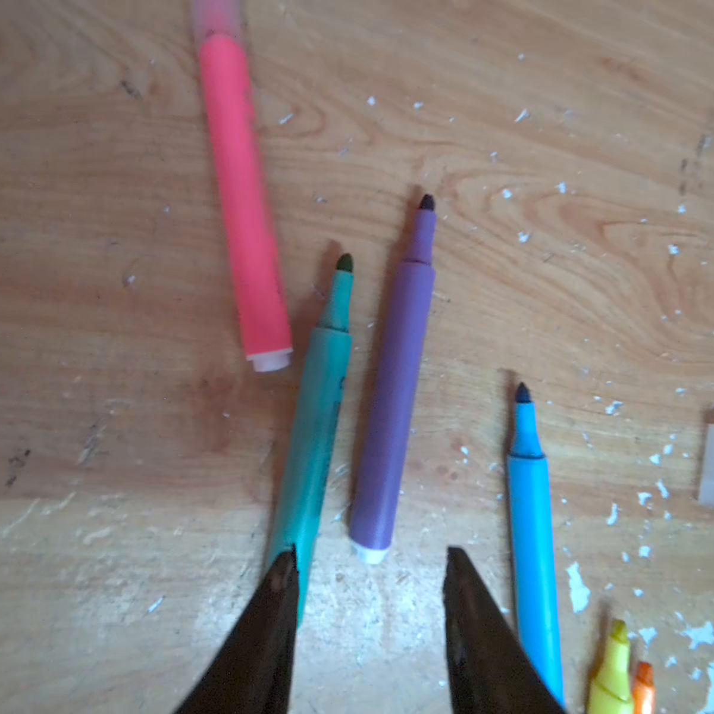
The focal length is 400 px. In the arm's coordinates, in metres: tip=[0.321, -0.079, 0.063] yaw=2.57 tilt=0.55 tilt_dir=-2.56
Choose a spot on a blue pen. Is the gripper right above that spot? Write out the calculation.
Blue pen: pixel (530, 499)
Spot straight below the gripper: (329, 507)
Offset right in the image ≈ 0.077 m
Offset up in the image ≈ -0.003 m
Image right, in the arm's axes = (cos(yaw), sin(yaw)) = (cos(2.57), sin(2.57)) = (-0.841, 0.541)
Image up, in the arm's axes = (-sin(yaw), cos(yaw)) = (-0.541, -0.841)
Move = offset right · image right + offset up · image up = 0.077 · (-0.841, 0.541) + (-0.003) · (-0.541, -0.841) = (-0.063, 0.044) m
Goal = tip + move = (0.321, -0.079) + (-0.063, 0.044) = (0.258, -0.035) m
Distance to move = √((-0.063)² + 0.044²) = 0.077 m
Lined up (within 0.02 m)? 0.077 ≥ 0.02, so no
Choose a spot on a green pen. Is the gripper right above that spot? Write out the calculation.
Green pen: pixel (328, 353)
Spot straight below the gripper: (329, 507)
Offset right in the image ≈ -0.001 m
Offset up in the image ≈ 0.049 m
Image right, in the arm's axes = (cos(yaw), sin(yaw)) = (cos(2.57), sin(2.57)) = (-0.841, 0.541)
Image up, in the arm's axes = (-sin(yaw), cos(yaw)) = (-0.541, -0.841)
Move = offset right · image right + offset up · image up = -0.001 · (-0.841, 0.541) + 0.049 · (-0.541, -0.841) = (-0.026, -0.042) m
Goal = tip + move = (0.321, -0.079) + (-0.026, -0.042) = (0.295, -0.121) m
Distance to move = √((-0.026)² + (-0.042)²) = 0.049 m
Lined up (within 0.02 m)? 0.049 ≥ 0.02, so no
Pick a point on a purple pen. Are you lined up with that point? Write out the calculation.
Purple pen: pixel (411, 296)
Spot straight below the gripper: (329, 507)
Offset right in the image ≈ 0.029 m
Offset up in the image ≈ 0.068 m
Image right, in the arm's axes = (cos(yaw), sin(yaw)) = (cos(2.57), sin(2.57)) = (-0.841, 0.541)
Image up, in the arm's axes = (-sin(yaw), cos(yaw)) = (-0.541, -0.841)
Move = offset right · image right + offset up · image up = 0.029 · (-0.841, 0.541) + 0.068 · (-0.541, -0.841) = (-0.061, -0.041) m
Goal = tip + move = (0.321, -0.079) + (-0.061, -0.041) = (0.260, -0.120) m
Distance to move = √((-0.061)² + (-0.041)²) = 0.073 m
Lined up (within 0.02 m)? 0.073 ≥ 0.02, so no
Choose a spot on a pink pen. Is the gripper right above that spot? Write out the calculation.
Pink pen: pixel (225, 75)
Spot straight below the gripper: (329, 507)
Offset right in the image ≈ -0.035 m
Offset up in the image ≈ 0.132 m
Image right, in the arm's axes = (cos(yaw), sin(yaw)) = (cos(2.57), sin(2.57)) = (-0.841, 0.541)
Image up, in the arm's axes = (-sin(yaw), cos(yaw)) = (-0.541, -0.841)
Move = offset right · image right + offset up · image up = -0.035 · (-0.841, 0.541) + 0.132 · (-0.541, -0.841) = (-0.042, -0.130) m
Goal = tip + move = (0.321, -0.079) + (-0.042, -0.130) = (0.279, -0.209) m
Distance to move = √((-0.042)² + (-0.130)²) = 0.137 m
Lined up (within 0.02 m)? 0.137 ≥ 0.02, so no
